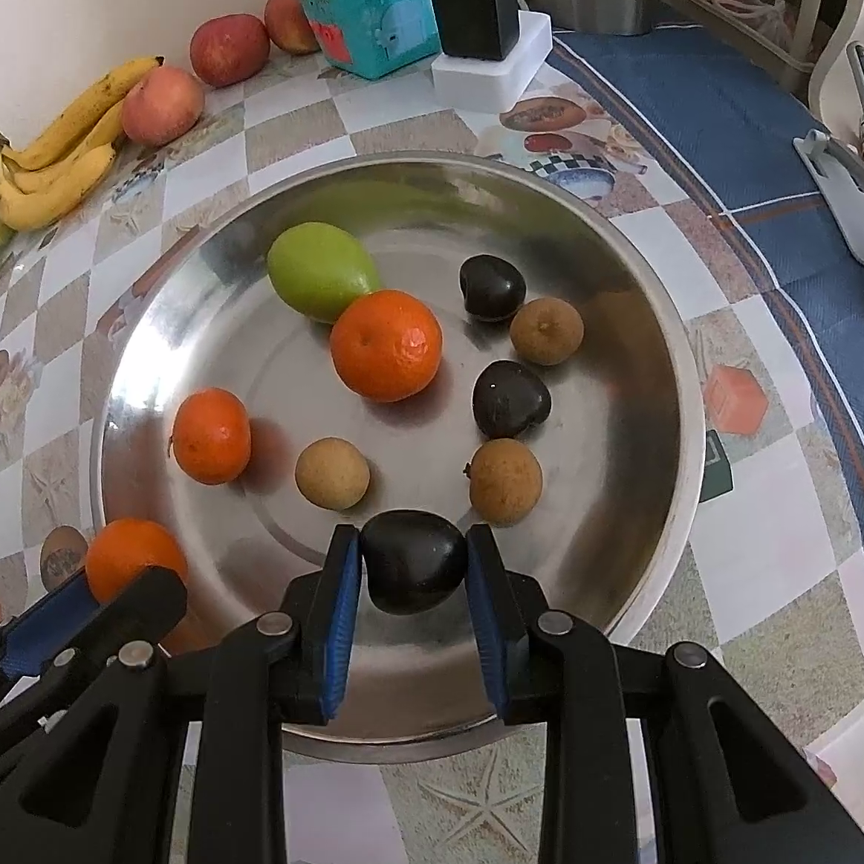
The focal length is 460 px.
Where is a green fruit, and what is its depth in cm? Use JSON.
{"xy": [320, 267], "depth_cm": 16.8}
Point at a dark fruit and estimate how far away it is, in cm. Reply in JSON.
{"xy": [415, 556], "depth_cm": 10.9}
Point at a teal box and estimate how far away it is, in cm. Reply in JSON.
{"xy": [362, 39], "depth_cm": 22.3}
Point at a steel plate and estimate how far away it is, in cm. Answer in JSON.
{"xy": [617, 449], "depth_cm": 14.8}
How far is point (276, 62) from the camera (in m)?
0.305
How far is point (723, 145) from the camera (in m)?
0.188
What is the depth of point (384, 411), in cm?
17.8
